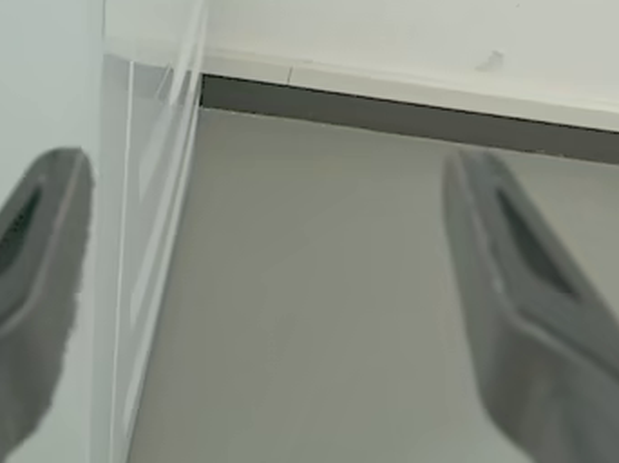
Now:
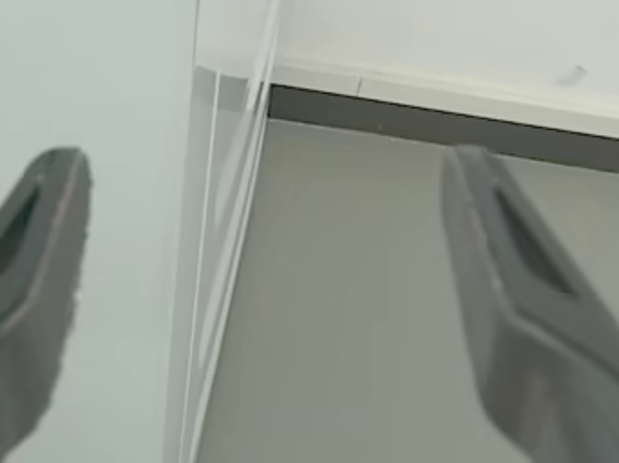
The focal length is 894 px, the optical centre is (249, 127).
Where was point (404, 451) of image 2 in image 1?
[332, 414]
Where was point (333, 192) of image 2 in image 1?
[266, 177]
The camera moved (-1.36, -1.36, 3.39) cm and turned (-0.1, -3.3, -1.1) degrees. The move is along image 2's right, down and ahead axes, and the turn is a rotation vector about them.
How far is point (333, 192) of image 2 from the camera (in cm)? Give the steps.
Match in image 1: (266, 177)
Lens distortion: small
Without the rotation = (266, 177) rotated by (0.1, 3.3, 1.1) degrees = (317, 176)
Parallax in x = 317 - 333 = -16 px
Pixels from centre = 317 - 249 = 68 px
Depth = (focal length * move right - pixels from centre * move ahead) / parallax = (894 * (-1.36) - 68 * 3.39) / (-16) = (-1215.84 - 230.52) / (-16) = -1446.36 / (-16) = 90.4 cm
